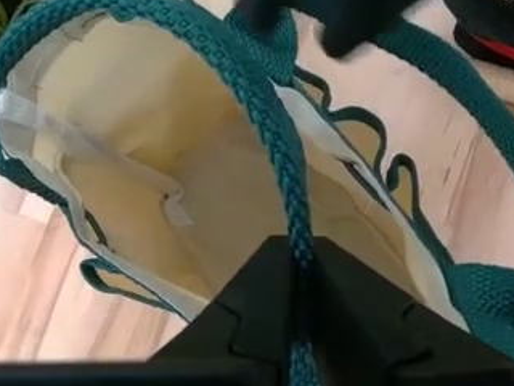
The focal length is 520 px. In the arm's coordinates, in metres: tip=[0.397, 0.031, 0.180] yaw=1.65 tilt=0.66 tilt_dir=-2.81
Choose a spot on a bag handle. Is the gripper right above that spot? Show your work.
Bag handle: at (273, 121)
Spot straight below the gripper: (338, 301)
Gap right in the picture ~ -0.002 m
Gap up in the picture ~ 0.023 m
Picture right, in the arm's axes = (cos(yaw), sin(yaw)) = (cos(1.65), sin(1.65)) = (-0.079, 0.997)
Picture up, in the arm's axes = (-sin(yaw), cos(yaw)) = (-0.997, -0.079)
Move = gap right * picture right + gap up * picture up = -0.002 * (-0.079, 0.997) + 0.023 * (-0.997, -0.079) = (-0.023, -0.004) m
Goal = tip + move = (0.397, 0.031) + (-0.023, -0.004) = (0.374, 0.027) m
Length of the move = sqrt((-0.023)**2 + (-0.004)**2) = 0.023 m
Lined up (within 0.02 m)? 0.023 >= 0.02, so no
